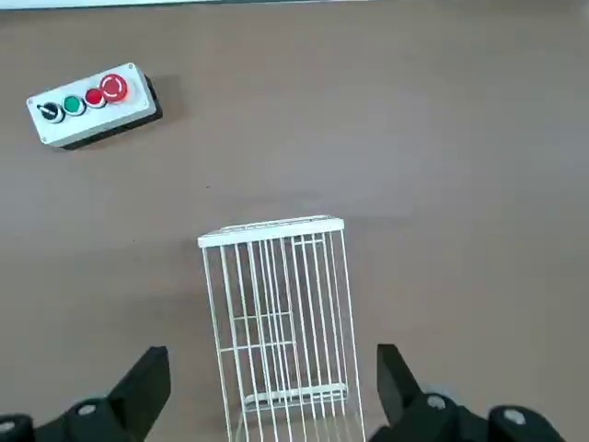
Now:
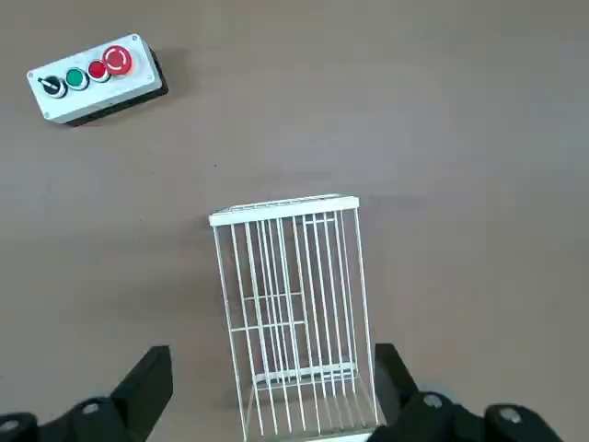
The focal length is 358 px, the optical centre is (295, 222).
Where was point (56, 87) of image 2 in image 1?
[54, 113]
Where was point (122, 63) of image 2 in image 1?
[118, 91]
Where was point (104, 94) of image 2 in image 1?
[100, 119]
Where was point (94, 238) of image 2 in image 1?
[86, 258]
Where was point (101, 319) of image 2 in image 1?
[91, 339]
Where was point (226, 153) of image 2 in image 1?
[218, 176]
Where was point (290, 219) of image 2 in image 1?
[278, 240]
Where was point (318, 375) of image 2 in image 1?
[308, 396]
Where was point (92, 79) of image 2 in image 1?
[89, 105]
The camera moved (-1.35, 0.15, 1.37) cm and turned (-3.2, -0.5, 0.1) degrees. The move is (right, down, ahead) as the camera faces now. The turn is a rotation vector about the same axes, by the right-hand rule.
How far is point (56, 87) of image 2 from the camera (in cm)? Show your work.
Same point in image 1: (54, 113)
Lens distortion: small
Corrected for the turn = (54, 113) rotated by (3.2, 0.5, -0.1) degrees = (54, 92)
Shift in y = 92 - 87 = 5 px, too small to triangulate
Depth ≈ 49.5 cm
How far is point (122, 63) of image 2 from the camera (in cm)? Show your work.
Same point in image 1: (118, 91)
Lens distortion: small
Corrected for the turn = (118, 91) rotated by (3.2, 0.5, -0.1) degrees = (118, 69)
Shift in y = 69 - 63 = 6 px, too small to triangulate
Depth ≈ 48.4 cm
